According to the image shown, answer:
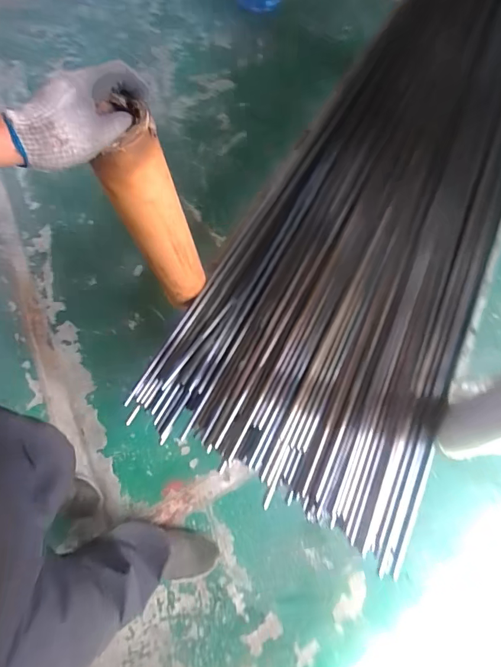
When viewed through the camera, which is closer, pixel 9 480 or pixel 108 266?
pixel 9 480

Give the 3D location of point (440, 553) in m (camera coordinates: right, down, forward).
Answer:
(0.538, 0.601, 1.281)

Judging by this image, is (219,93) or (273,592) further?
(219,93)

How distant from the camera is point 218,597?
126.9 cm

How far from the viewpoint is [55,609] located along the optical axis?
0.585 metres

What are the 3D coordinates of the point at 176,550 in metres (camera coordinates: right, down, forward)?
(-0.192, 0.547, 1.202)

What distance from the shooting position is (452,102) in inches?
38.37

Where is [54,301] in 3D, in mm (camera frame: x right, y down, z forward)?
(-713, -131, 1523)

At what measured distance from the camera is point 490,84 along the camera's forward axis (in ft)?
3.347

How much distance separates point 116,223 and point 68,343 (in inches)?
19.59

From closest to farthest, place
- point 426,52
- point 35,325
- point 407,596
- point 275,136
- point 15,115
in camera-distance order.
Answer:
point 15,115 → point 426,52 → point 407,596 → point 35,325 → point 275,136

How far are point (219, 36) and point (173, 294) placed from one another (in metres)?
2.052

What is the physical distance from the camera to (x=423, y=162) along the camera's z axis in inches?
36.51

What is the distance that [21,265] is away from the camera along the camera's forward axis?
5.164 ft

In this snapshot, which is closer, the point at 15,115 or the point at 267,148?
the point at 15,115

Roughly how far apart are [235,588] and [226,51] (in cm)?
241.0

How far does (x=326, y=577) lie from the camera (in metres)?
1.262

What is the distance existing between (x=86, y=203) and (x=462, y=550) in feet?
5.722

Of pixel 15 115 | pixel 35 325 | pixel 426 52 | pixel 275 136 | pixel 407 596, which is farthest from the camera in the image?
pixel 275 136

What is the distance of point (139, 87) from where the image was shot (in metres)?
0.445

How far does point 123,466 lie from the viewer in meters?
1.360

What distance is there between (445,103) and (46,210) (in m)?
1.501

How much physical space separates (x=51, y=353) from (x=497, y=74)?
165.1 cm
